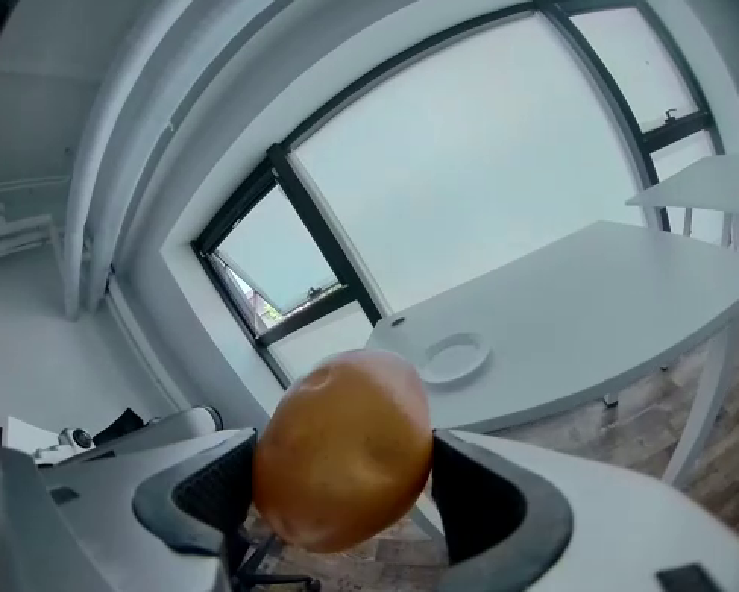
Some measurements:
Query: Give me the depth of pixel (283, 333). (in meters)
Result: 1.412 m.
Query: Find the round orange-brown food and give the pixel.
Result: (342, 450)
